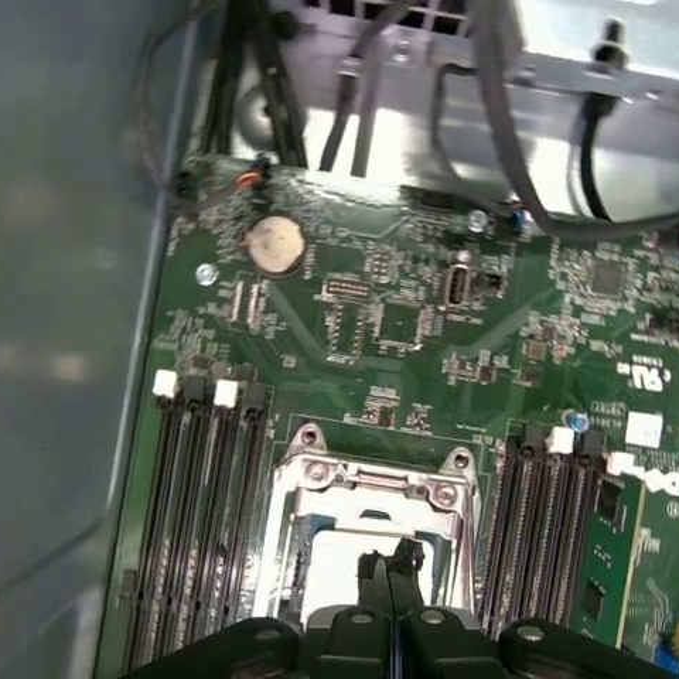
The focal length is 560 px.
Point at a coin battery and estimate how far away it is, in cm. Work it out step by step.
Location: (277, 245)
Opposite edges: (262, 219), (290, 269)
Span in pixels = √((290 - 262)² + (269 - 219)²) = 57 px
Actual span ≈ 2.1 cm
Distance from the camera = focal length × actual span / span in pixels = 560 × 2.1 / 57 = 20.6 cm
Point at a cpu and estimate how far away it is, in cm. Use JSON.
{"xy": [328, 573], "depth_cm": 19.7}
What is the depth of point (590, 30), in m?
0.128
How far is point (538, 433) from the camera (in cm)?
19.8
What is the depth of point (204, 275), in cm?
20.6
